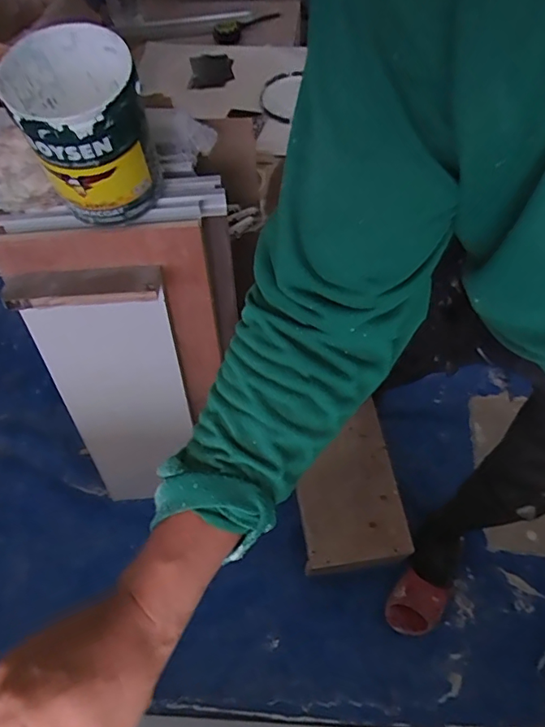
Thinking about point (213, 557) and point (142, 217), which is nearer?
point (213, 557)

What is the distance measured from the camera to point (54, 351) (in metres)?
0.937

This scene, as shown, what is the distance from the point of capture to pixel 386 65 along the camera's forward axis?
0.718 ft

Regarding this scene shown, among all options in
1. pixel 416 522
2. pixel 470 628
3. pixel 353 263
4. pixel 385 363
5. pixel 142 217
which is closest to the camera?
pixel 353 263

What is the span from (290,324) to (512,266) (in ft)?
0.466

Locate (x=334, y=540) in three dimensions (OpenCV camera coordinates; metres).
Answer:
(0.137, 0.393, 1.129)

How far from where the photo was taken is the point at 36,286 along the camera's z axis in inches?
33.32

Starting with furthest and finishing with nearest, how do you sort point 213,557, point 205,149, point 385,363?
point 205,149, point 385,363, point 213,557

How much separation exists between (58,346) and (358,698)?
3.189ft

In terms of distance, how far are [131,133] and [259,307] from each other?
453 millimetres

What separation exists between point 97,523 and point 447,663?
2.969ft

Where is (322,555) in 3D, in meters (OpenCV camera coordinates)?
(0.110, 0.422, 1.113)

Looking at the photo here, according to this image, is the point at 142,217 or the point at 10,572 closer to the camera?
the point at 142,217

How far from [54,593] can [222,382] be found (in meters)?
1.179

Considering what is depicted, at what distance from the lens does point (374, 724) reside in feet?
3.489

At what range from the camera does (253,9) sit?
1.395 metres

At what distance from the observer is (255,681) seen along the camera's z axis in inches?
44.11

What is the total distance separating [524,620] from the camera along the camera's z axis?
1.169m

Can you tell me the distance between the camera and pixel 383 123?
23.9 centimetres

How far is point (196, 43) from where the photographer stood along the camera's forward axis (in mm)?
1343

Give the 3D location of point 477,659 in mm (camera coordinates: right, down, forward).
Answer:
(460, 664, 1140)

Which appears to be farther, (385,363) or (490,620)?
(490,620)

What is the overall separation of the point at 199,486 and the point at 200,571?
0.055 m
